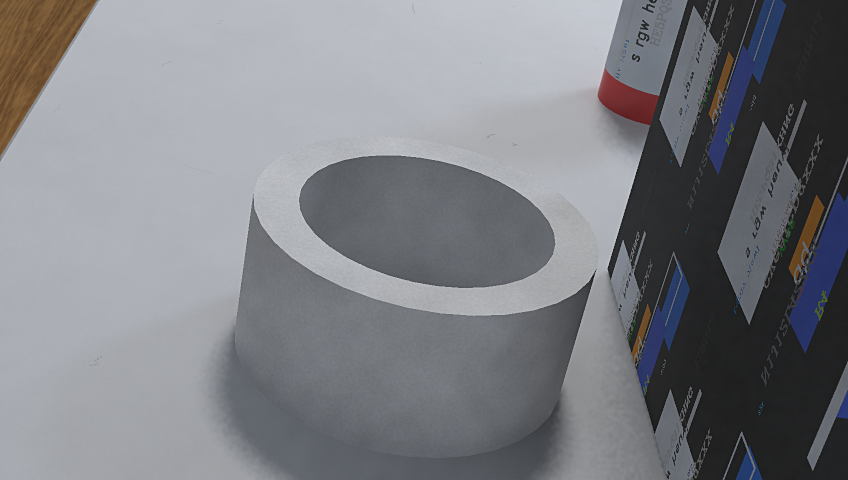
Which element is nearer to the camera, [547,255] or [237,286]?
[547,255]

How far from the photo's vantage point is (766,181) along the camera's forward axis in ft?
1.07

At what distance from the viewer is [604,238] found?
1.608ft

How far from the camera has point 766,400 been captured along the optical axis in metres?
0.31

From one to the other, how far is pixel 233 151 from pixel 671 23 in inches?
8.13

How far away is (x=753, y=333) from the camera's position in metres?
0.32

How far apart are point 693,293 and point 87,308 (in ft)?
0.59

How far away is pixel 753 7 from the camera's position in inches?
13.98

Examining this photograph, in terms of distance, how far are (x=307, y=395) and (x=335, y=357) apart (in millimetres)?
17

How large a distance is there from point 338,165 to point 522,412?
9.6 cm

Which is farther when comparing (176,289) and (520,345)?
(176,289)

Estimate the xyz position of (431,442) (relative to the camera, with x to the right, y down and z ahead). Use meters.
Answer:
(0.002, 0.056, 0.356)

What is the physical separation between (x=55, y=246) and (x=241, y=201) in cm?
7.3

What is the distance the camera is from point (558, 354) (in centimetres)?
36.6

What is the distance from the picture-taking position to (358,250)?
423 mm

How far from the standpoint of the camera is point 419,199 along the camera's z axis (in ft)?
1.37

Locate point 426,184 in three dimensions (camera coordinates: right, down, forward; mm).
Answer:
(1, -18, 415)

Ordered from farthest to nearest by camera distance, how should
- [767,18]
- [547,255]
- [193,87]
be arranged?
[193,87] > [547,255] > [767,18]

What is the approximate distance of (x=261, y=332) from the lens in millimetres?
363

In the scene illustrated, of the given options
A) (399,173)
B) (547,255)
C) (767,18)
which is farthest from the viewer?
(399,173)

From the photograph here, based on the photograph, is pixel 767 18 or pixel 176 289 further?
pixel 176 289

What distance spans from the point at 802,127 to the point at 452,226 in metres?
0.14

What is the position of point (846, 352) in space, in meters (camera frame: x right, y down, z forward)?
(0.088, 0.023, 0.268)
